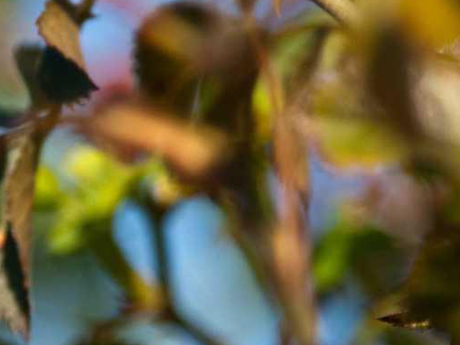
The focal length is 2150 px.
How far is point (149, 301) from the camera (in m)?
0.32
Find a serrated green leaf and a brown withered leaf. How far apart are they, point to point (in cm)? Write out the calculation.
Serrated green leaf: pixel (5, 235), depth ≈ 26.0 cm
Brown withered leaf: pixel (162, 138), depth ≈ 20.9 cm
Gap in the image plane ≈ 1.8 cm
Depth gap = 26.0 - 20.9 = 5.1 cm
Straight-line distance = √(gap in the image plane² + depth gap²) = √(1.8² + 5.1²) = 5.4 cm
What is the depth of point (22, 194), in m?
0.26
